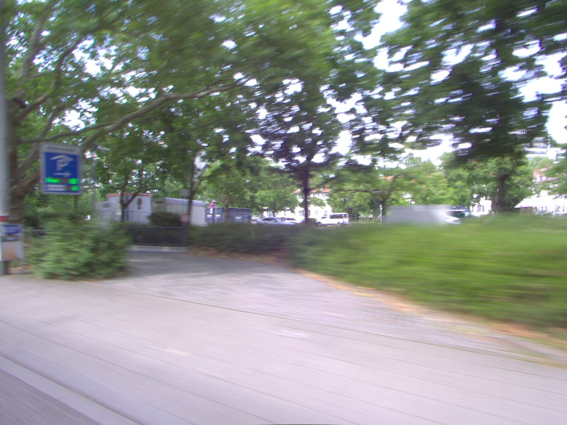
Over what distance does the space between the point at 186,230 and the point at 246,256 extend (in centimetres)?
739

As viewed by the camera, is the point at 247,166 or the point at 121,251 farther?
the point at 247,166

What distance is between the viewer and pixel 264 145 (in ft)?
60.8

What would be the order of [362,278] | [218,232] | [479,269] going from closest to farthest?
1. [479,269]
2. [362,278]
3. [218,232]

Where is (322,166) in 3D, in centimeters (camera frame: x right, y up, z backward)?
(188, 210, -1675)

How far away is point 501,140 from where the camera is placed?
37.6 feet

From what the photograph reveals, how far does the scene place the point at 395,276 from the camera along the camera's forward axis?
18.4 feet

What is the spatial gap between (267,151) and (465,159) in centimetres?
1030

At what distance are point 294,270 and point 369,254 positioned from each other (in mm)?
3140

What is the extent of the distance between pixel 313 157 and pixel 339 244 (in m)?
6.71

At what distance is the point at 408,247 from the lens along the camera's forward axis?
6677 millimetres

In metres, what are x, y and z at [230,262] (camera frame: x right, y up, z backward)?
(-1.75, -1.62, -11.69)

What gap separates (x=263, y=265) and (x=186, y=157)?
14600mm

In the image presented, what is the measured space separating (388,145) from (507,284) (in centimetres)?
1443

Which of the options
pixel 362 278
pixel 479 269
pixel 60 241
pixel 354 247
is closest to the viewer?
pixel 479 269

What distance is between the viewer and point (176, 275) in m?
9.13

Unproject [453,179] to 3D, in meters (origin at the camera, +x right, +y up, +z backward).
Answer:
(26.58, 5.06, -53.49)

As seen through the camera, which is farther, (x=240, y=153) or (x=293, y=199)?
(x=293, y=199)

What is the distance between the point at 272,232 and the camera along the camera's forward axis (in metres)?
12.6

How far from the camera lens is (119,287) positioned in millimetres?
7530

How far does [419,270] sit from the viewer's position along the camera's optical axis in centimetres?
548

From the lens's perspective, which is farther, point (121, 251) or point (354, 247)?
point (121, 251)

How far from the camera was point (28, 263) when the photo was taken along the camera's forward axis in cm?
1021
